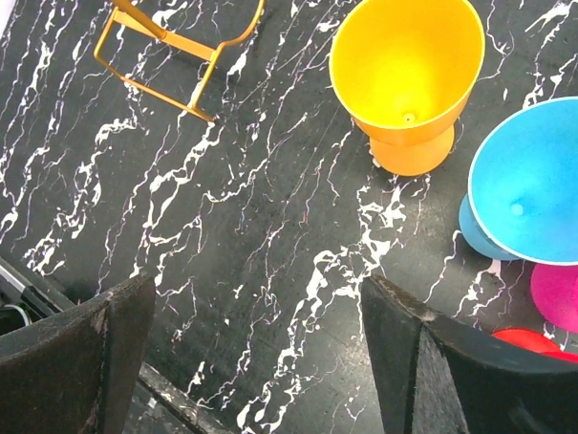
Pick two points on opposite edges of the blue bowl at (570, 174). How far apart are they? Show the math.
Physical size ≈ 8.1 cm
Edges: (571, 97), (571, 264)
Size in the image = 264 - 97 = 167 px
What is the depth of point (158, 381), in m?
0.465
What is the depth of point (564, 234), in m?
0.251
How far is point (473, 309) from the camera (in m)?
0.357
